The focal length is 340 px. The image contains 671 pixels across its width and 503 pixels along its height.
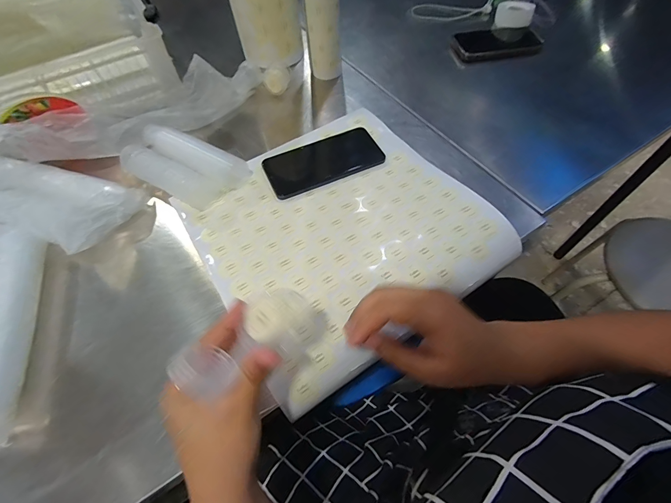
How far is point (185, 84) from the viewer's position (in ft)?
1.778

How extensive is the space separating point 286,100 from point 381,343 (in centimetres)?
46.6

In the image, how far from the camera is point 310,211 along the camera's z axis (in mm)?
428

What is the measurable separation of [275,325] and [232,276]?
15.9 centimetres

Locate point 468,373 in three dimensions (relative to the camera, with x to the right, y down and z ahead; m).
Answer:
(0.100, 0.091, 0.253)

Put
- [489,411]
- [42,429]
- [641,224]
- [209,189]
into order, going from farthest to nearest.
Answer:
[641,224]
[209,189]
[489,411]
[42,429]

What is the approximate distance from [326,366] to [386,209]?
0.658 ft

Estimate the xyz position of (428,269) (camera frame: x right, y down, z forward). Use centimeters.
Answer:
(10.0, 1.9, 36.4)

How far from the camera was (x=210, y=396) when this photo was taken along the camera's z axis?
0.212m

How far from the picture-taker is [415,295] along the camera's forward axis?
25.7 cm

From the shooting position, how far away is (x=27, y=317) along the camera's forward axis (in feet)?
1.165

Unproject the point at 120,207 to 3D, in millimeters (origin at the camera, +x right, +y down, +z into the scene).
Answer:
(-264, -54, 414)

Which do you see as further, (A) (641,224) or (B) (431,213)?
(A) (641,224)

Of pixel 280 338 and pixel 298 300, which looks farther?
pixel 298 300

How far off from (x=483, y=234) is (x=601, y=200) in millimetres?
1478

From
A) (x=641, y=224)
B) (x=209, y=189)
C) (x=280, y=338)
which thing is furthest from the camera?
(x=641, y=224)

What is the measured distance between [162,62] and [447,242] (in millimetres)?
480

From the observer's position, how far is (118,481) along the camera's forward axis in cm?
35.9

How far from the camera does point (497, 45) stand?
0.656 meters

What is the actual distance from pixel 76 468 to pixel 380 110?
22.87 inches

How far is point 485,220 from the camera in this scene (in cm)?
39.8

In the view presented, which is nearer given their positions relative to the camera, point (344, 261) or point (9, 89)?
point (344, 261)

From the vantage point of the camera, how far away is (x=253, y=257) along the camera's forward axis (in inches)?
15.36
